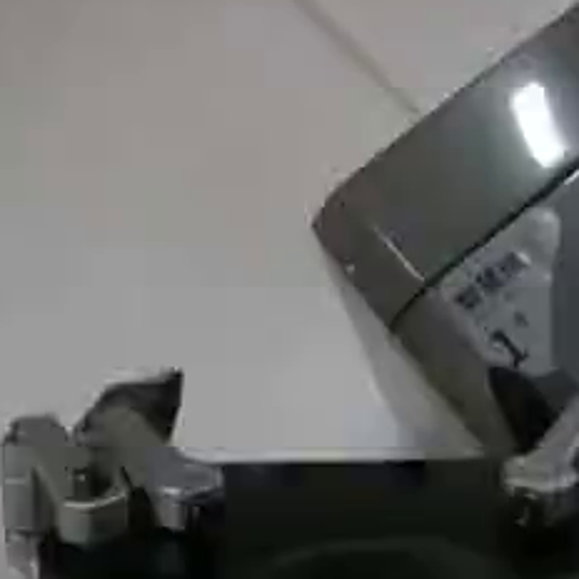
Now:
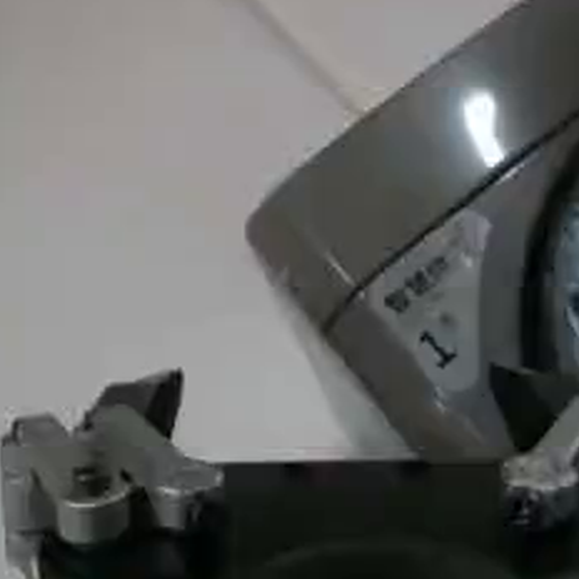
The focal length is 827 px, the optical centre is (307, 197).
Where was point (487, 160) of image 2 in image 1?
[558, 158]
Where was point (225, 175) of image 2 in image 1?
[277, 170]
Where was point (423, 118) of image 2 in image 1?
[489, 116]
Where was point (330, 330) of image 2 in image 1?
[398, 328]
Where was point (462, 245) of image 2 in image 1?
[535, 243]
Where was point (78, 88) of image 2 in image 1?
[131, 83]
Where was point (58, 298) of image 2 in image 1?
[113, 291]
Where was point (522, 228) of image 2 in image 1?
out of view
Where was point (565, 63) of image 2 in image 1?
out of view
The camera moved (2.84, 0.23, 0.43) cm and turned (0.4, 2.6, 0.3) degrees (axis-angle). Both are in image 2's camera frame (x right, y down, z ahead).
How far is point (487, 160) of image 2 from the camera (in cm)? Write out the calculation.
In image 1: (558, 158)
Lens distortion: small
Corrected for the turn = (558, 158) rotated by (-0.4, -2.6, -0.3) degrees = (517, 163)
Disparity in x = 517 - 487 = 30 px
Pixels from centre = 517 - 307 = 210 px
Depth = (focal length × move right - pixels from centre × move ahead) / disparity = (827 × 2.84 - 210 × 0.43) / 30 = (2348.68 - 90.3) / 30 = 2258.38 / 30 = 75.3 cm
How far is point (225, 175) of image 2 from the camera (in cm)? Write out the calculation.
In image 1: (277, 170)
Lens distortion: small
Corrected for the turn = (277, 170) rotated by (-0.4, -2.6, -0.3) degrees = (239, 176)
Disparity in x = 239 - 225 = 14 px
Pixels from centre = 239 - 307 = -68 px
Depth = (focal length × move right - pixels from centre × move ahead) / disparity = (827 × 2.84 - (-68) × 0.43) / 14 = (2348.68 - (-29.24)) / 14 = 2377.92 / 14 = 169.9 cm
